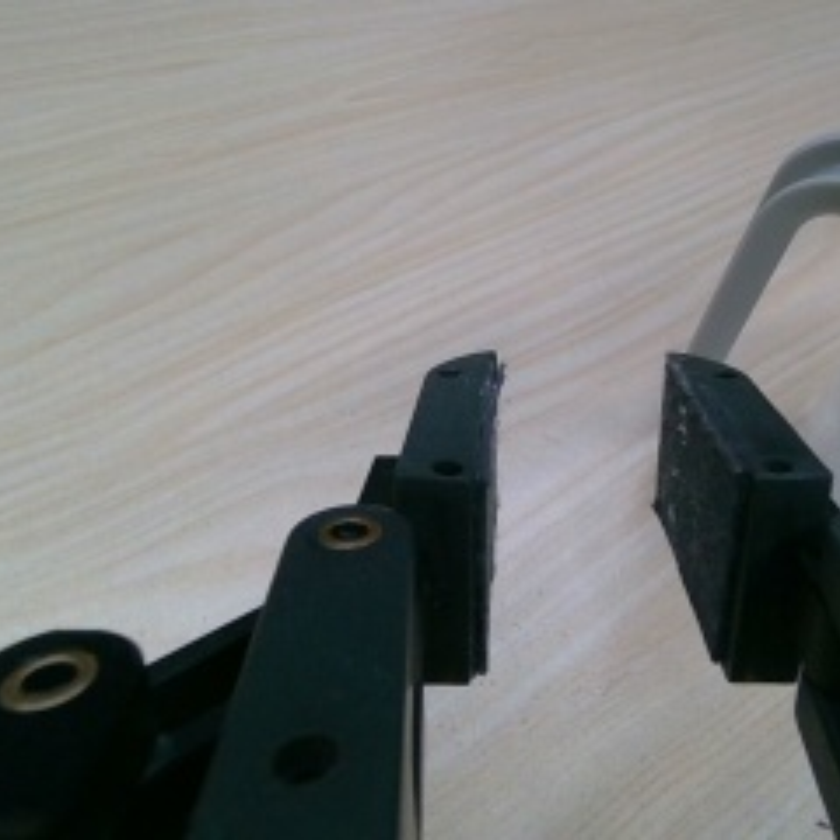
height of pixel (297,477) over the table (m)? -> 0.000 meters.
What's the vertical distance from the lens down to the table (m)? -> 0.160 meters.
